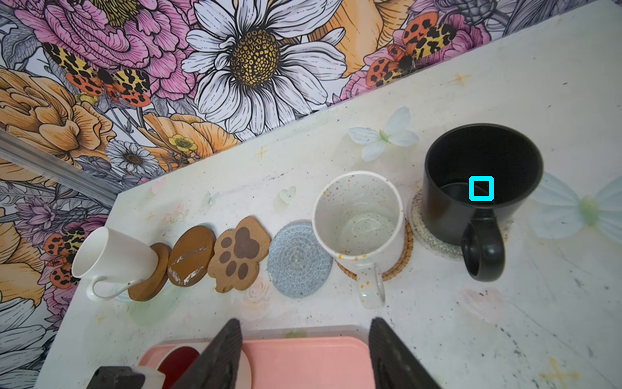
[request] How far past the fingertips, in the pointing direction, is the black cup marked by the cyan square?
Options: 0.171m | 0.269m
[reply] 0.171m
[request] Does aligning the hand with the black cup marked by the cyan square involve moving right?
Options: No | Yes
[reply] Yes
